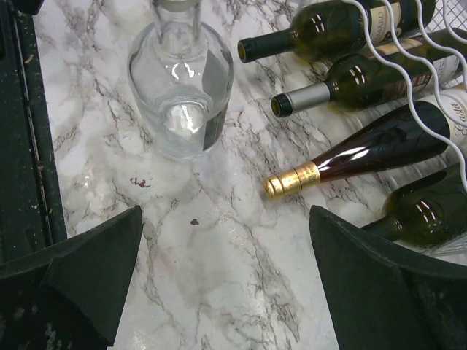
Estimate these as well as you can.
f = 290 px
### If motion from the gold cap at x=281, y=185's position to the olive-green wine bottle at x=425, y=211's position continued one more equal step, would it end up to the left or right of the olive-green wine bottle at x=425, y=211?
right

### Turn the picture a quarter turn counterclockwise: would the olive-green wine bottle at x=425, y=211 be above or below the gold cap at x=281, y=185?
above

